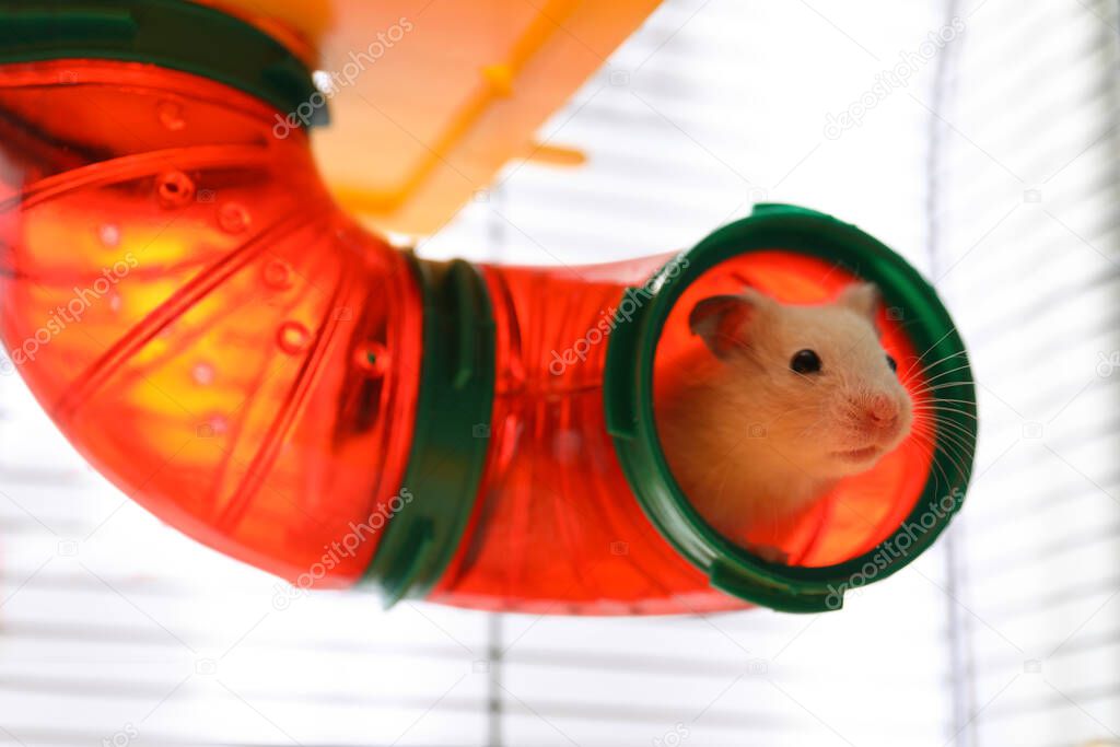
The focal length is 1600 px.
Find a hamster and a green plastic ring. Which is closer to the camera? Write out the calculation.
Hamster: pixel (779, 409), depth ≈ 27.4 cm
Green plastic ring: pixel (651, 454), depth ≈ 22.8 cm
Compare the depths: 22.8 < 27.4
Closer to the camera: green plastic ring
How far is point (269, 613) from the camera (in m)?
0.32
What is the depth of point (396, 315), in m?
0.24
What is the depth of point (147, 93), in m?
0.24
